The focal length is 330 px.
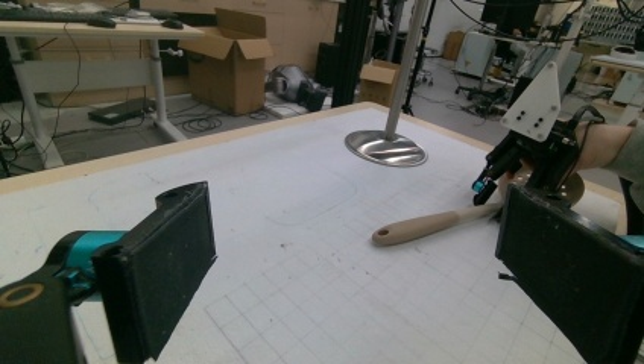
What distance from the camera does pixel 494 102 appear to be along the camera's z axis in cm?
342.8

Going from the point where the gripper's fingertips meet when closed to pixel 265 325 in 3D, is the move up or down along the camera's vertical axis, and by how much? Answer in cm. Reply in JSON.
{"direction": "down", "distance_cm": 10.6}

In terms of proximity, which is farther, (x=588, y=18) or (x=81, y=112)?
(x=588, y=18)

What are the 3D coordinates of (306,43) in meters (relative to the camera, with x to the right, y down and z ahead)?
(-0.164, -1.405, 3.324)

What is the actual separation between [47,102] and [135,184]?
232.5 centimetres

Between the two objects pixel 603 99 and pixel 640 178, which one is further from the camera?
pixel 603 99

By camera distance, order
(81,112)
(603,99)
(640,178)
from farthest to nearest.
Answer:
(603,99) → (81,112) → (640,178)

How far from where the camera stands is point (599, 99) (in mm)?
3606

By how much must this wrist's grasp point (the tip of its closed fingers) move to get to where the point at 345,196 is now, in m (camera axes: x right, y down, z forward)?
(0.021, 0.012, 0.325)

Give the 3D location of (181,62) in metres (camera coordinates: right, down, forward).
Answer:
(-1.062, -0.900, 2.475)

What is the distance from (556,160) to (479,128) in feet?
9.423

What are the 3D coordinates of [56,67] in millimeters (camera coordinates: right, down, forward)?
(-1278, -553, 1574)

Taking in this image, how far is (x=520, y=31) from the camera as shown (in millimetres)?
3477

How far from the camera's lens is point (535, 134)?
0.357m

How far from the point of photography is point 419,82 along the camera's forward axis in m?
3.794

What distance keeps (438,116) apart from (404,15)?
1.248 m

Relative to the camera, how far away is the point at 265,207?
396 millimetres

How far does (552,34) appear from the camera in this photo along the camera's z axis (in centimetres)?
346.4

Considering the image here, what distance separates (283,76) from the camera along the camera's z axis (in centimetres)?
265.2

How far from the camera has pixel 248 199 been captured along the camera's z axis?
404 mm

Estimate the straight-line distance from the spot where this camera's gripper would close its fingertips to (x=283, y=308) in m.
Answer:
0.194

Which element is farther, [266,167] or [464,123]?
[464,123]

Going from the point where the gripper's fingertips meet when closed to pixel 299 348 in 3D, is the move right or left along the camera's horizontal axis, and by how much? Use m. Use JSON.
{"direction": "left", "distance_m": 0.026}

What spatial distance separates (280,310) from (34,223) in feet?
0.861

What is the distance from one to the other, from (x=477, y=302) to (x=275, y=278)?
0.622 ft

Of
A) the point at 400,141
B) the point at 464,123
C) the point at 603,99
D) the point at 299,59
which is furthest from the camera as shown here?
the point at 603,99

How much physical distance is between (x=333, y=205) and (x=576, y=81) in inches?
172.61
